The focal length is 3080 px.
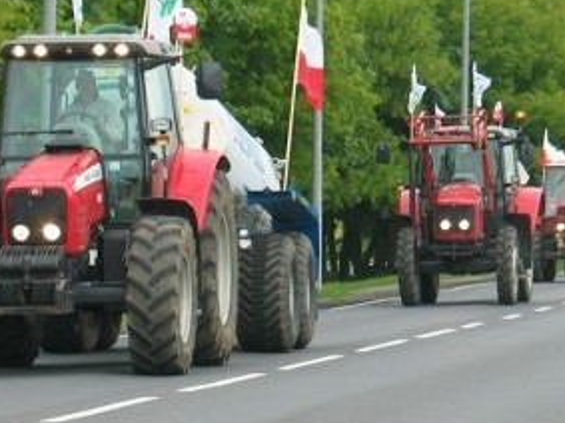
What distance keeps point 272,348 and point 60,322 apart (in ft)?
6.83

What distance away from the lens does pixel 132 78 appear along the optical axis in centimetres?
2590

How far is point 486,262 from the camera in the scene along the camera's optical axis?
159ft

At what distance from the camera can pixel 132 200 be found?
85.2 feet

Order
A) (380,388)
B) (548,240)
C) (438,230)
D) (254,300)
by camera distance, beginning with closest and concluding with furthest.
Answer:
(380,388)
(254,300)
(438,230)
(548,240)

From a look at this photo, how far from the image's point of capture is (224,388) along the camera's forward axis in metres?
24.2

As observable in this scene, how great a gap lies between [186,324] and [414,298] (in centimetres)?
2279

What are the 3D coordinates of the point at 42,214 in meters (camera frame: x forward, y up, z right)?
(25.26, -0.02, -1.96)

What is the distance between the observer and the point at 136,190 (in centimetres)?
2594

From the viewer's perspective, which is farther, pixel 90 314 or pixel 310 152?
pixel 310 152

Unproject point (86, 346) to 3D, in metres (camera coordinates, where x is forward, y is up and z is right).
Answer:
(30.46, -1.33, -1.93)

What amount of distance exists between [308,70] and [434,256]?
356 cm

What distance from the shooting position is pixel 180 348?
2535cm

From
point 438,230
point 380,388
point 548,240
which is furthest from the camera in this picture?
point 548,240

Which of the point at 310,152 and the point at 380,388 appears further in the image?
the point at 310,152

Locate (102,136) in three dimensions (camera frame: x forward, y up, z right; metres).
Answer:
(26.06, 0.63, -1.52)

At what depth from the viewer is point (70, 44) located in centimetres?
2586

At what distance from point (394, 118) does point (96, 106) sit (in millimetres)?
52062

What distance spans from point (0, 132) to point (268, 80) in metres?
40.7

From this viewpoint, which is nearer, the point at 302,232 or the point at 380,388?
the point at 380,388

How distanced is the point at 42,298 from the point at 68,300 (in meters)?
0.21

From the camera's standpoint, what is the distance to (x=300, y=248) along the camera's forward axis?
1194 inches

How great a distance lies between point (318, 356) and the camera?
2981 centimetres
